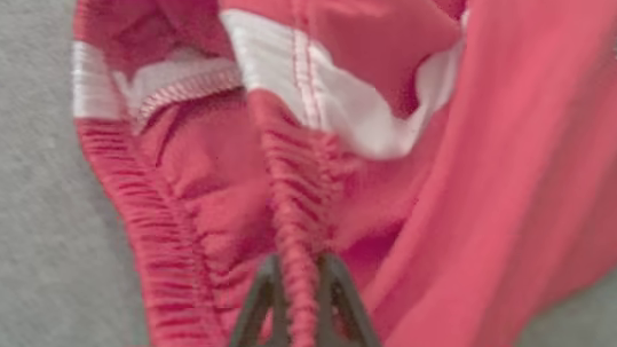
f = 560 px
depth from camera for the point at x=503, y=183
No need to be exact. 142 mm
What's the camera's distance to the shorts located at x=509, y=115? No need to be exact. 158 mm
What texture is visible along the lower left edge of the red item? The edge is gathered into many small, closely spaced ridges.
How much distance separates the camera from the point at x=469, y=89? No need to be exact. 155 mm
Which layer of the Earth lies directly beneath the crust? The mantle lies directly beneath the Earth's crust.
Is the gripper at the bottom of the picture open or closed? Closed
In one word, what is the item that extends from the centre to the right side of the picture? Garment
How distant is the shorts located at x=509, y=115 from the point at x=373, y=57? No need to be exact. 43 mm
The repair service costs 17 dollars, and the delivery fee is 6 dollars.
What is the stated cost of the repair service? 17 dollars
